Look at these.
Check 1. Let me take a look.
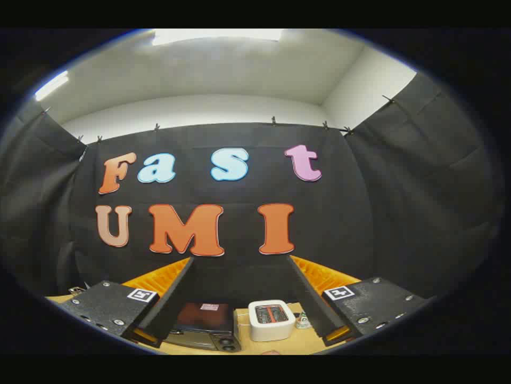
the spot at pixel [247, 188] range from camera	784 millimeters.
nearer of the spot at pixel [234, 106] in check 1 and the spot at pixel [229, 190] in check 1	The spot at pixel [229, 190] in check 1.
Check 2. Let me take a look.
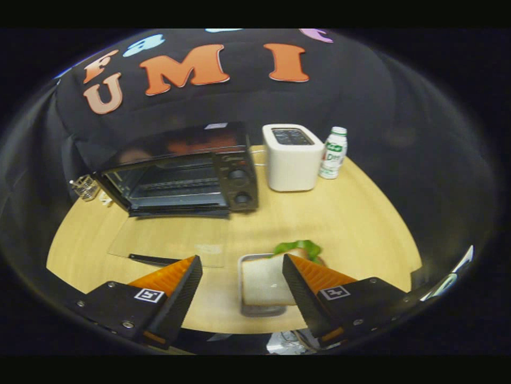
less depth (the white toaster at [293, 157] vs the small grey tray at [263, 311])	The small grey tray.
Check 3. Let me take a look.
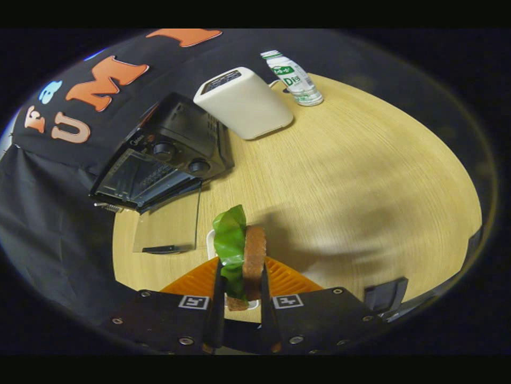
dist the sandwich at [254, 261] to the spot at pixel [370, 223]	154 millimeters.
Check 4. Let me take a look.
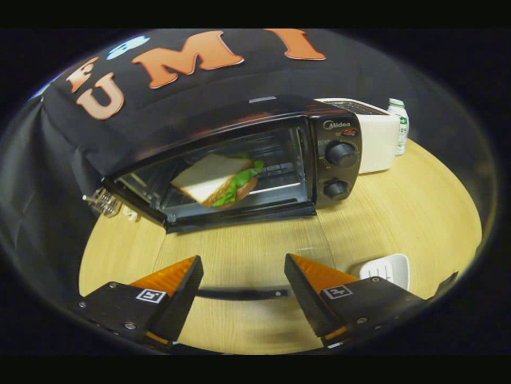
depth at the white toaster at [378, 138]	251 millimeters.
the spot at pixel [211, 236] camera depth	323 millimeters.
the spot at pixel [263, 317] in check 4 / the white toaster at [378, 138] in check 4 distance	391 millimeters.
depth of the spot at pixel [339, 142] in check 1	925 millimeters.
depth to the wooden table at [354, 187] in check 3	204 millimeters.
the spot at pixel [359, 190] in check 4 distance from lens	300 millimeters.
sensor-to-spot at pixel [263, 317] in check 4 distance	188 millimeters.
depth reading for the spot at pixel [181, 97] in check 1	1534 millimeters.
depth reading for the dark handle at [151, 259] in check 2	317 millimeters.
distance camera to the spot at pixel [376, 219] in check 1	761 millimeters.
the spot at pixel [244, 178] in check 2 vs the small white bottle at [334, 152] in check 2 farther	The small white bottle at [334, 152] in check 2.
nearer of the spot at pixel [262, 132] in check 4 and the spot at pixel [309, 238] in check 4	The spot at pixel [262, 132] in check 4.
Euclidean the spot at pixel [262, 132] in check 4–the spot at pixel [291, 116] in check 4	37 millimeters.
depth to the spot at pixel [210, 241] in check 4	315 millimeters.
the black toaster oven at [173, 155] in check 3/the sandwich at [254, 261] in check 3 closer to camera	The sandwich.
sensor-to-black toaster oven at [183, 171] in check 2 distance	540 millimeters.
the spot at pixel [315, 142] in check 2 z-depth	385 millimeters.
